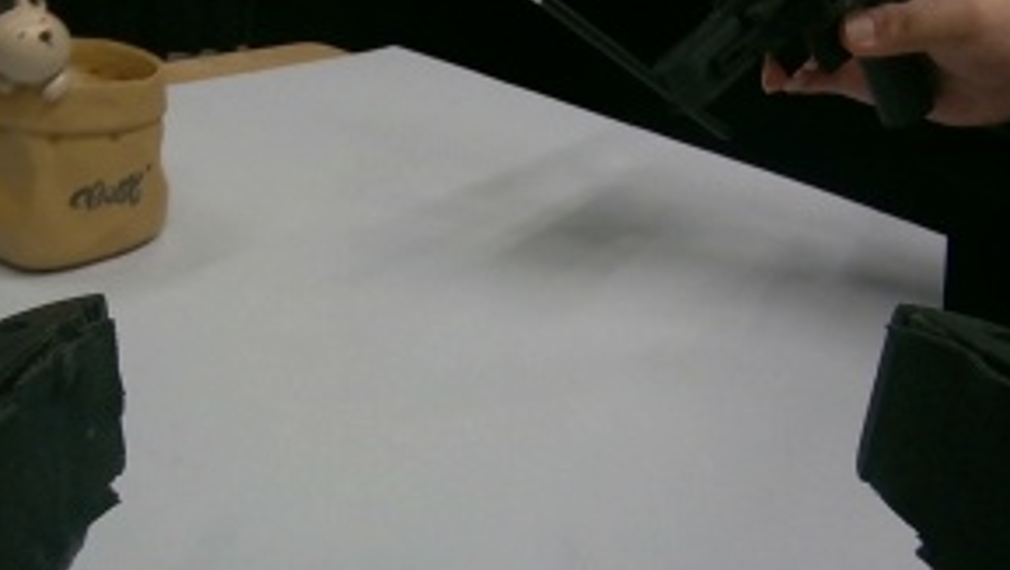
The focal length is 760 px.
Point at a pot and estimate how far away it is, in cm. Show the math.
Pixel: (64, 152)
Edges: (61, 22), (61, 267)
Size in pixels = 267 - 22 = 245 px
True size: about 9.5 cm
Depth = focal length * true size / size in pixels = 760 * 9.5 / 245 = 29.5 cm
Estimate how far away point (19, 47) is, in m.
0.26
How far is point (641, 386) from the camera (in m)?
0.32
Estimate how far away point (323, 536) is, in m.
0.22
